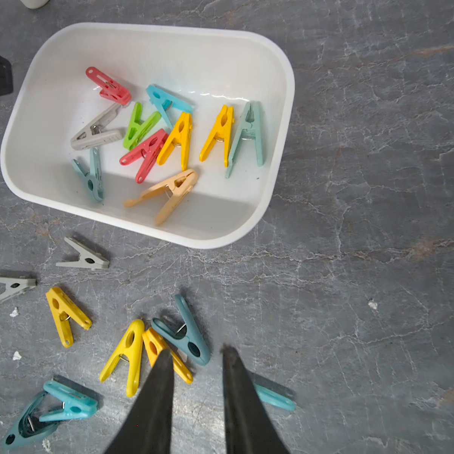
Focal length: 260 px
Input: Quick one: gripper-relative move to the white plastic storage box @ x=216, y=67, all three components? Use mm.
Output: 19 mm right, 100 mm up, 203 mm forward
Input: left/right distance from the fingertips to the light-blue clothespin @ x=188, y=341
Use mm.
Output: 4 mm left
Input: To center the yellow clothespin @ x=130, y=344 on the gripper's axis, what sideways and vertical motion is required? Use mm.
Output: 58 mm left, 111 mm down
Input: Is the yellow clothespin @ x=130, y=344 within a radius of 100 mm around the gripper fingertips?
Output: no
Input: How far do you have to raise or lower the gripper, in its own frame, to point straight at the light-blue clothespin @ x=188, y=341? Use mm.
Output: 94 mm down
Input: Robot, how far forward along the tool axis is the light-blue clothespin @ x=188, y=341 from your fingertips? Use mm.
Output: about 89 mm
